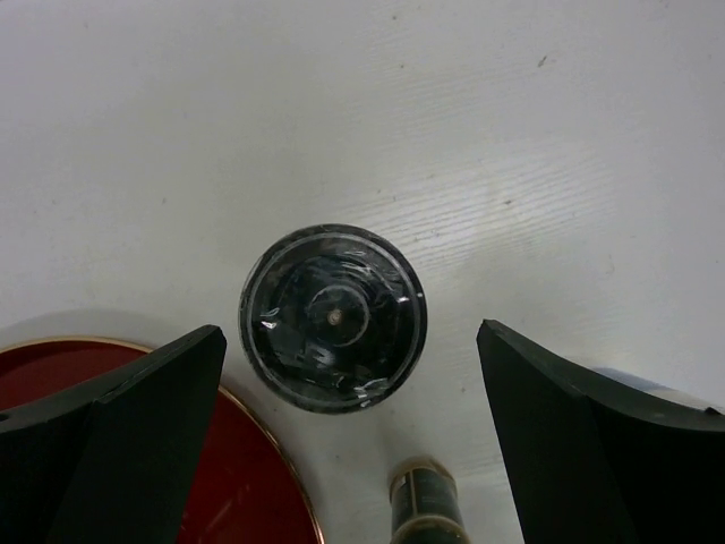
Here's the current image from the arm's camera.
Q: How much more remote from the camera is pixel (74,323) than pixel (137,452)?
A) 10 cm
B) 39 cm
C) 19 cm
D) 78 cm
A: C)
Q: Distance, pixel (237,414) to pixel (608,169)?
A) 9 cm
B) 27 cm
C) 16 cm
D) 6 cm
A: B)
Q: Give me the depth of pixel (631,347).
A) 27 cm
B) 16 cm
A: A)
Q: Is the gap between the camera and pixel (237,414) smaller than 40 cm?
A) Yes
B) No
A: A)
Q: What distance is pixel (486,75) from the camera at?
A) 46 cm
B) 28 cm
A: B)
Q: How far off is pixel (608,169) from whoever took this picture?
A) 27 cm
B) 12 cm
A: A)
Q: Can you estimate how far pixel (74,323) is from pixel (451,127)?
A) 51 cm
B) 27 cm
A: B)
Q: Depth reading at pixel (451,127)?
A) 14 cm
B) 28 cm
C) 4 cm
D) 7 cm
A: B)
